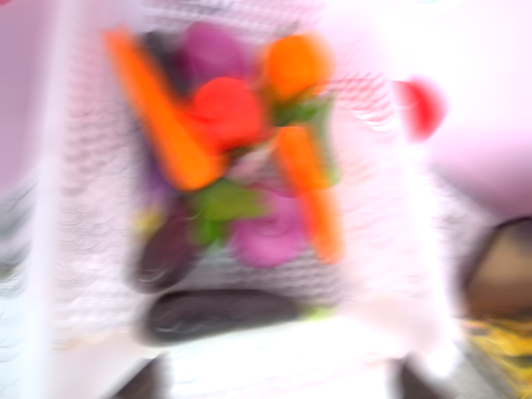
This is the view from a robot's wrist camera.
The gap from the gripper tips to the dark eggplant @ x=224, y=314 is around 12 centimeters.
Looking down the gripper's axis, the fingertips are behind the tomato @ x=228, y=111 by 17 centimeters.
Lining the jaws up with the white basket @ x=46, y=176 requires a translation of 13 centimeters to the left and 4 centimeters up.
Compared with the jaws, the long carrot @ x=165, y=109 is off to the left.
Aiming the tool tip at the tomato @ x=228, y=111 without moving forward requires 4 centimeters to the left and 6 centimeters up.
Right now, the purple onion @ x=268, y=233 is 13 centimeters from the gripper tips.
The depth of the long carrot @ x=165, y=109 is 21 centimeters.
